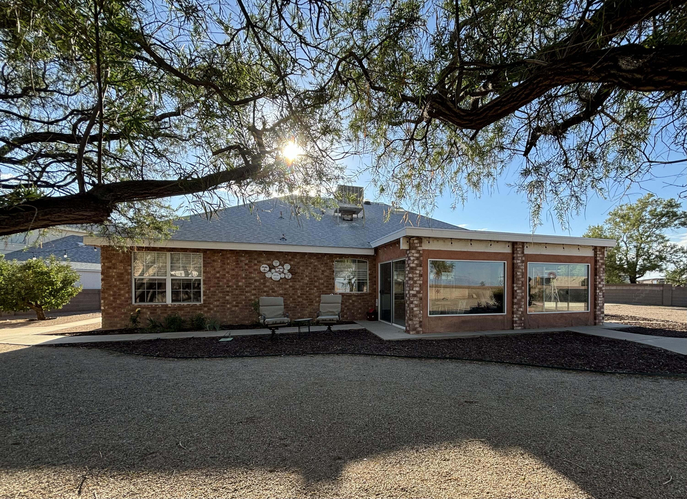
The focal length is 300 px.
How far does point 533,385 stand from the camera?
478cm

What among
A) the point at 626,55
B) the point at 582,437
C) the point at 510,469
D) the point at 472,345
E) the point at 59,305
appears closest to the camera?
the point at 626,55

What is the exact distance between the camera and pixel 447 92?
342cm

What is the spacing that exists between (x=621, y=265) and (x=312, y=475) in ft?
116

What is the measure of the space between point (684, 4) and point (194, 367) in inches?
299

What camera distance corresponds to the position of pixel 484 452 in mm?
2893

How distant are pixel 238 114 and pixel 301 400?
3.96 metres

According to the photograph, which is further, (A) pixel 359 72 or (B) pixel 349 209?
(B) pixel 349 209

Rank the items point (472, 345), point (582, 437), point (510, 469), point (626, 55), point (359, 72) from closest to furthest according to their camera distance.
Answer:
point (626, 55)
point (510, 469)
point (582, 437)
point (359, 72)
point (472, 345)

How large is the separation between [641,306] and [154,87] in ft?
99.8

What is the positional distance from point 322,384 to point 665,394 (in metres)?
5.11

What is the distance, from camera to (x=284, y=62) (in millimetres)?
3838

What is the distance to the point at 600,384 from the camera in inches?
193

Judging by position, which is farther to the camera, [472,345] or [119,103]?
[472,345]

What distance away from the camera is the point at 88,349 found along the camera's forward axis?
7367 millimetres

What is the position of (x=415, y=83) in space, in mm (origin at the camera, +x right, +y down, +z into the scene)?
(870, -2005, 3645)

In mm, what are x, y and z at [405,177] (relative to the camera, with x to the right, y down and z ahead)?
(936, -1093, 4570)

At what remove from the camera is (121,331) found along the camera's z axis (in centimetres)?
957

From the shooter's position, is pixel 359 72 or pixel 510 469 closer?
pixel 510 469

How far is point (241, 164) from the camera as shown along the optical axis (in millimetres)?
4703

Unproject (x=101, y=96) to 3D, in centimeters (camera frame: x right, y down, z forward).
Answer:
(-250, -158, 312)

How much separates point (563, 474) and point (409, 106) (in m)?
4.08

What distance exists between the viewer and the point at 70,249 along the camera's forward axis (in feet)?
67.2
